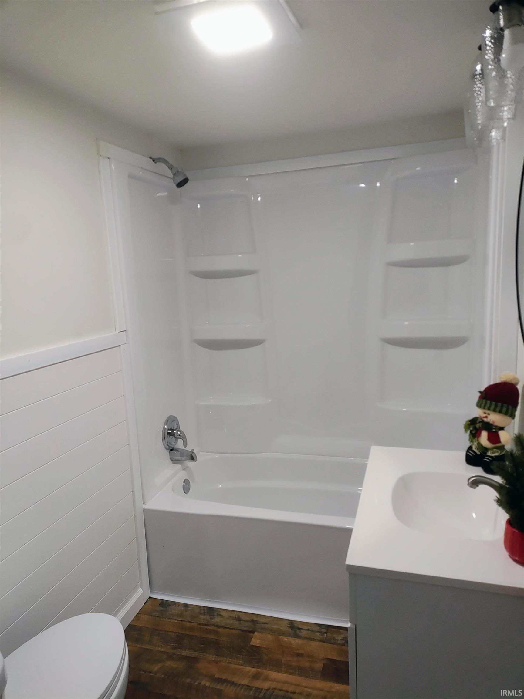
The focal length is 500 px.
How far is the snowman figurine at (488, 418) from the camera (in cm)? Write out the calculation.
Endpoints: (507, 373), (487, 474)
True size ≈ 33.4 cm
Size in the image = sqrt((507 - 487)^2 + (474 - 373)^2) = 103 px
Distance = focal length * true size / size in the image = 500 * 33.4 / 103 = 162.1 cm
